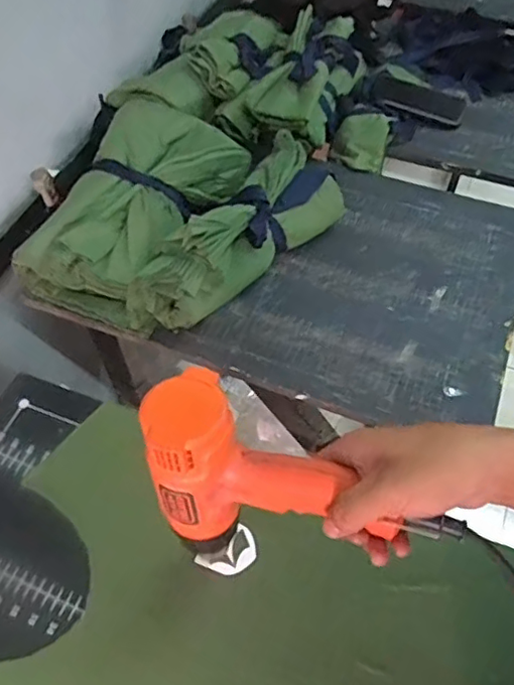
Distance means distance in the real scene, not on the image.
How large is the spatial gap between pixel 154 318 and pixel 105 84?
1.589 ft

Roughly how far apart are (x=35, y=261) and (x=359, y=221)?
1.388 ft

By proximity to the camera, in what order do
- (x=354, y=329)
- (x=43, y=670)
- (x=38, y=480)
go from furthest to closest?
(x=354, y=329) → (x=38, y=480) → (x=43, y=670)

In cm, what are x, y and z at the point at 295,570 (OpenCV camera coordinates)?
(3.7, 21.4, 57.1)

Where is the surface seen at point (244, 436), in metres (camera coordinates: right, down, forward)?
(-0.029, 0.222, 1.425)

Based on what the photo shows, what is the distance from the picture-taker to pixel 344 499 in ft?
1.249

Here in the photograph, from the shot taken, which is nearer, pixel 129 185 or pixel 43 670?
pixel 43 670

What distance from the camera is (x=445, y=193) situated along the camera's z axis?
853mm

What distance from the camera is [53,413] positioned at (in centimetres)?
66.2

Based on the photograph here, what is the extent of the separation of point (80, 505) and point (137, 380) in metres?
0.548

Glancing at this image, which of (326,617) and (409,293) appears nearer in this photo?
(326,617)

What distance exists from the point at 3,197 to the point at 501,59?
0.820 m

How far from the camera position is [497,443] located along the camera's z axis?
1.230ft

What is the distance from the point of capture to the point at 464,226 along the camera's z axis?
2.619 feet

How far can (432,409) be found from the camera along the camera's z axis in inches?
26.01

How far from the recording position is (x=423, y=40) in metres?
1.046

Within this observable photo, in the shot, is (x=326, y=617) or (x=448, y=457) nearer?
(x=448, y=457)

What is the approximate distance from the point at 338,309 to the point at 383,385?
0.377 ft

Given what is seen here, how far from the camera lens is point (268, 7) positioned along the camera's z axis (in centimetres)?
109.4

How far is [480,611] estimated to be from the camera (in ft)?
1.749

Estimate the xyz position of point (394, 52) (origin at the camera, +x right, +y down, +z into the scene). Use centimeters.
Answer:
(24.9, -52.5, 106.9)

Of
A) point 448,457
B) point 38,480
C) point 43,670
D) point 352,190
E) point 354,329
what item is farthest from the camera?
point 352,190

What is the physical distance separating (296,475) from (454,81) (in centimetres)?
81.4
